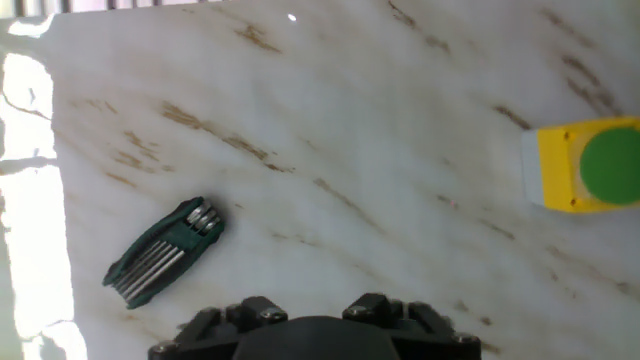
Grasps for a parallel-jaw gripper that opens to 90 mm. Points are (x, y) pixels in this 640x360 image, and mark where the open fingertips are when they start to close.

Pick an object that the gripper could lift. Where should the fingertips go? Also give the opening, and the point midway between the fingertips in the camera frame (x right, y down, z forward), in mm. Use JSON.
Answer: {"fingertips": [[139, 221], [196, 277]], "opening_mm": 71, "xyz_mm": [-138, 66, 405]}

